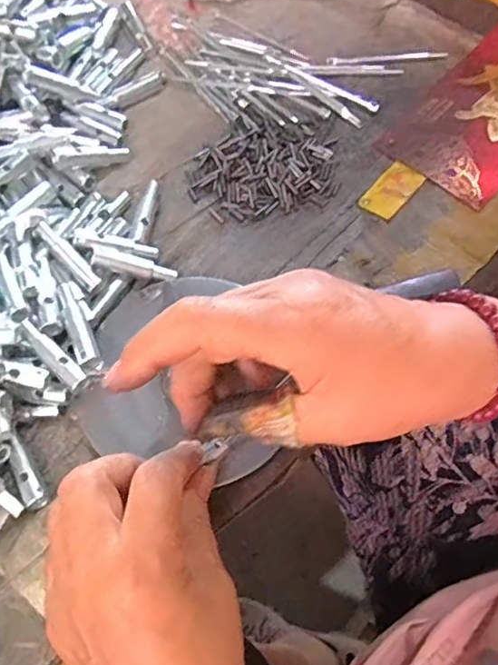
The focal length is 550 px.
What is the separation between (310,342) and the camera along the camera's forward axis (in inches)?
8.33

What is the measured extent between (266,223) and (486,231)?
0.141 meters

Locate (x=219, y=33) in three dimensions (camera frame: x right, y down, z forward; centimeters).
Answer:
(-2.2, -22.4, 45.3)

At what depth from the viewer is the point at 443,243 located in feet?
1.168

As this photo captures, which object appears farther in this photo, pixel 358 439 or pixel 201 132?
pixel 201 132

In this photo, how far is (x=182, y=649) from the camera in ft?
0.679

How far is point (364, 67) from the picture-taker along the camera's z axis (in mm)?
430

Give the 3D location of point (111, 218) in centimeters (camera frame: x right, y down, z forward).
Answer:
(-8.8, -7.0, 36.6)

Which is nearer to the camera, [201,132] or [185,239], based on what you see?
[185,239]

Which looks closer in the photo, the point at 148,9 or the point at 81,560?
the point at 81,560

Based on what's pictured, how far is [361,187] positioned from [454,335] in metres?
0.181

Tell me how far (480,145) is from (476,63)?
3.18 inches

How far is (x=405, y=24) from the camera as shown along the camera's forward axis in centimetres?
45.2

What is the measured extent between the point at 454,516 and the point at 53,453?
0.974ft

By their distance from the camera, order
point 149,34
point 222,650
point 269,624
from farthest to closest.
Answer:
point 269,624 > point 149,34 > point 222,650

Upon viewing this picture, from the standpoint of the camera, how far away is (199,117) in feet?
1.350

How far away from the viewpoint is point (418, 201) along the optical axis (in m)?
0.373

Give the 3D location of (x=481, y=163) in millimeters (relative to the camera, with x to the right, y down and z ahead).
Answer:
(155, -110, 382)

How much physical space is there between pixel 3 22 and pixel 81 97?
72 mm

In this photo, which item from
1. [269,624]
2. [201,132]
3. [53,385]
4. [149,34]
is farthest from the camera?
[269,624]

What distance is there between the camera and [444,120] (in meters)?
0.403

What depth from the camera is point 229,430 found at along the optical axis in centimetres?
25.1

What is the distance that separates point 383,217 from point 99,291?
0.606ft
